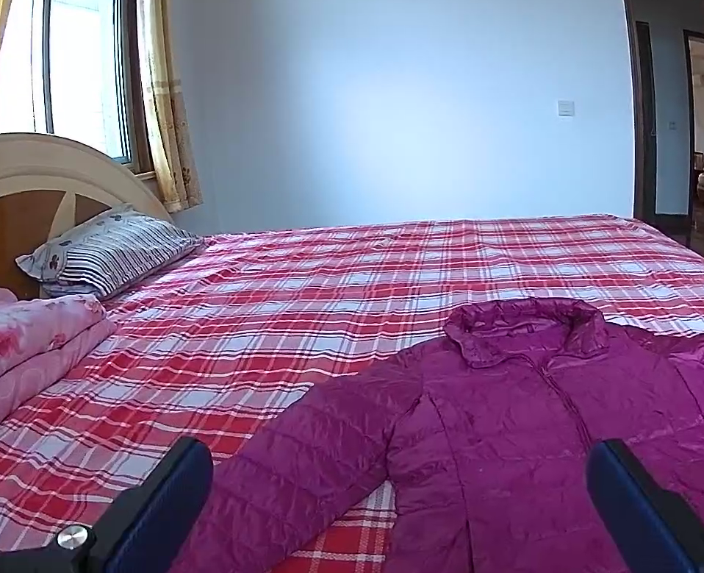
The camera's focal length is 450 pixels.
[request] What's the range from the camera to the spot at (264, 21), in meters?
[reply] approx. 2.250 m
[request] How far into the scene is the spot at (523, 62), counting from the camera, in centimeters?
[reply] approx. 216.2 cm
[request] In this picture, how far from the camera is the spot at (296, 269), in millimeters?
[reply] approx. 1208 mm
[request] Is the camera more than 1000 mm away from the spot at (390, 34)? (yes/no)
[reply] yes
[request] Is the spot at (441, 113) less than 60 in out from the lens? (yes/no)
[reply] no
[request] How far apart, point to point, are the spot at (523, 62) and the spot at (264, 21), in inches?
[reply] approx. 58.2 in
